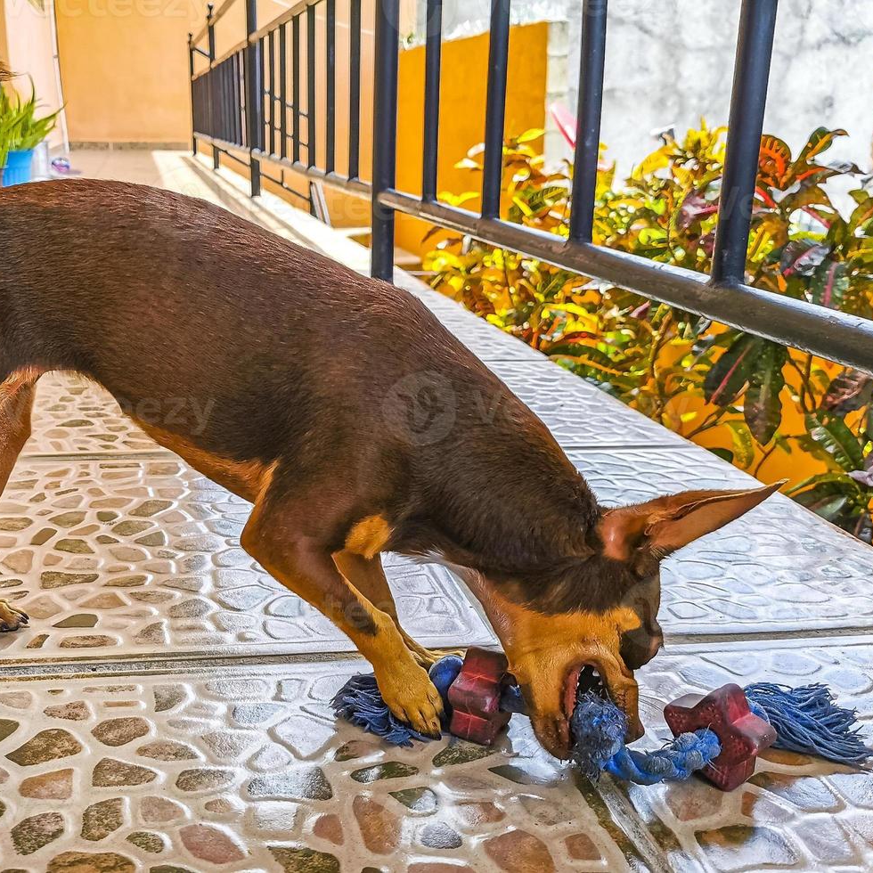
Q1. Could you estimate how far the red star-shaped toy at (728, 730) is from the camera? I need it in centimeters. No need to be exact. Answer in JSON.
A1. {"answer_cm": 66}

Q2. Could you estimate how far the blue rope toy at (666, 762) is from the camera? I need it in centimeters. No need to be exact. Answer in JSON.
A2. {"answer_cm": 66}

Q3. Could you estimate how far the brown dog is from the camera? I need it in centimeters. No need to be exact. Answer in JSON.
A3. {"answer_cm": 73}

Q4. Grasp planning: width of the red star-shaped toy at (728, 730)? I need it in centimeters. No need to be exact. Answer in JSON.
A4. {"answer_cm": 5}

